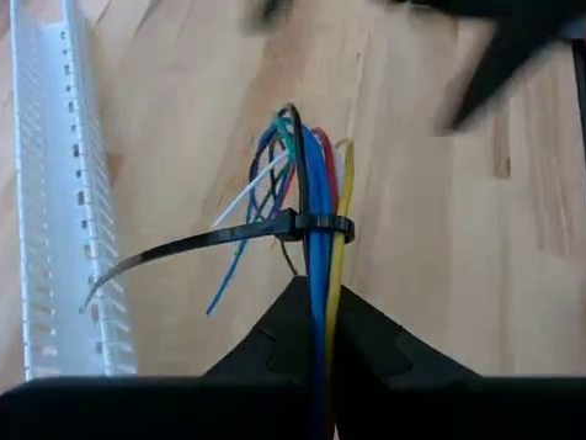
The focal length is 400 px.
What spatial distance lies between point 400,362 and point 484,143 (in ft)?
1.113

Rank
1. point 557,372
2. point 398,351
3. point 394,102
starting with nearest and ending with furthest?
point 398,351 → point 557,372 → point 394,102

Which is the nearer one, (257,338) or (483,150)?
(257,338)

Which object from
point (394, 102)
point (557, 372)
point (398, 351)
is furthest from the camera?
point (394, 102)

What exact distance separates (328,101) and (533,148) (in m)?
0.184

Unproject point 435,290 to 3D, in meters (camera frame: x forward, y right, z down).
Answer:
(0.302, 0.106, 0.053)

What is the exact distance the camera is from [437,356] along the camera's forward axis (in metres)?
0.064

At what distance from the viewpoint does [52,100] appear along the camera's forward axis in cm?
37.6

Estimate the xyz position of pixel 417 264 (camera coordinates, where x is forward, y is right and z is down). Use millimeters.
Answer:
(309, 95, 34)

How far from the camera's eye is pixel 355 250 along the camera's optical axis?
31.4cm

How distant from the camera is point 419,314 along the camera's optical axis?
296 mm

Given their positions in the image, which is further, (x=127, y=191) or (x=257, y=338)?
(x=127, y=191)

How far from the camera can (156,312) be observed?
0.964ft

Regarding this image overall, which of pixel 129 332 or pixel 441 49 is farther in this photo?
pixel 441 49

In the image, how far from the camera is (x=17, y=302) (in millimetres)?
296

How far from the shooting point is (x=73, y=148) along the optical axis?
0.352 m

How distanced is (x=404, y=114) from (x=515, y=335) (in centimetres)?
20.4

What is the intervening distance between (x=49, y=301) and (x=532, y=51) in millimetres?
330

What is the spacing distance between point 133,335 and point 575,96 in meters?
0.435

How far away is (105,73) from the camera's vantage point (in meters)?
0.389

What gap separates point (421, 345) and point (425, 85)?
14.21 inches

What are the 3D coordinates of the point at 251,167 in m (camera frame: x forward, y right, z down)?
(0.334, -0.035, -0.044)

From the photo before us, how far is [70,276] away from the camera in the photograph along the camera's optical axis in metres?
0.304
